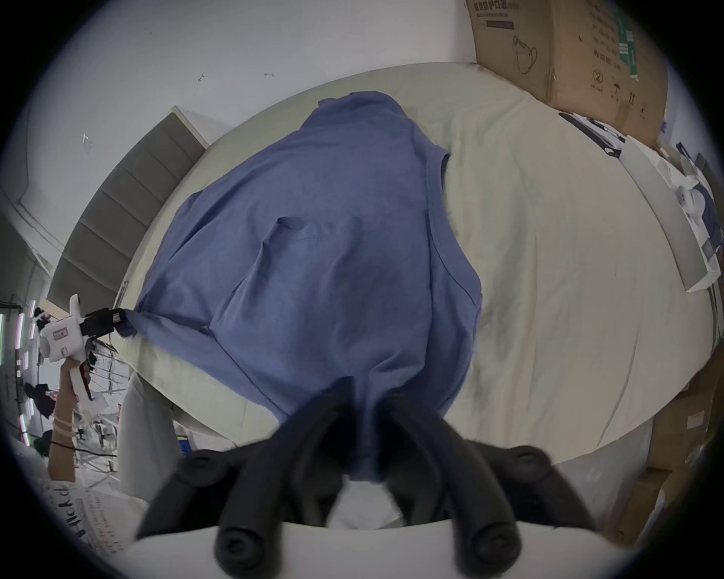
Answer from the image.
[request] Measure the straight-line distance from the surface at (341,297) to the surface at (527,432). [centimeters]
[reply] It comes to 18.3 centimeters.
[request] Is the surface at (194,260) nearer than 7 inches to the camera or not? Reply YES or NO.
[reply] NO
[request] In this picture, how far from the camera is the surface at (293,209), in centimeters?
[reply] Maybe 23.9 centimeters.
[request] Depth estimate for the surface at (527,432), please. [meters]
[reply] Maybe 0.099 meters.
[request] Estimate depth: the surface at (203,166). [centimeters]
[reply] 61.0 centimeters, roughly.
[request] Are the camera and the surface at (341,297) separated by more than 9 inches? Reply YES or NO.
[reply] NO
